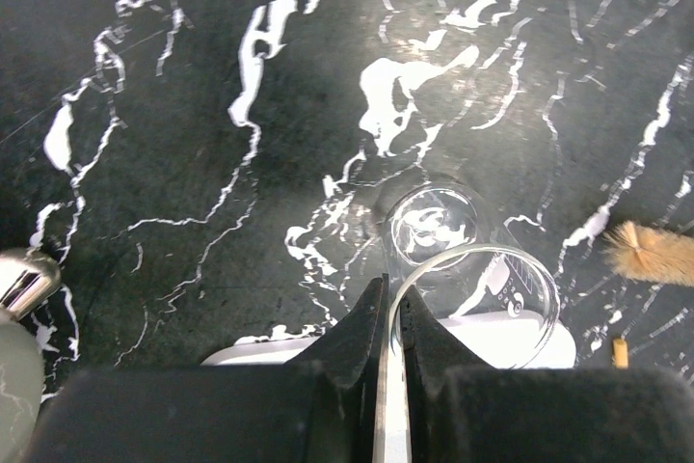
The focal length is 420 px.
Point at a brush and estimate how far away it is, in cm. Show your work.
Pixel: (656, 256)
Endpoints: (671, 282), (683, 235)
Size in the image = √((683 − 671)² + (282 − 235)²) = 49 px
Real size ≈ 2.5 cm
Depth = focal length × real size ÷ size in the image = 420 × 2.5 ÷ 49 = 21.4 cm
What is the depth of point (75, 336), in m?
0.200
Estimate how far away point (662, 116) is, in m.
0.196
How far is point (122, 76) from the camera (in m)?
0.155
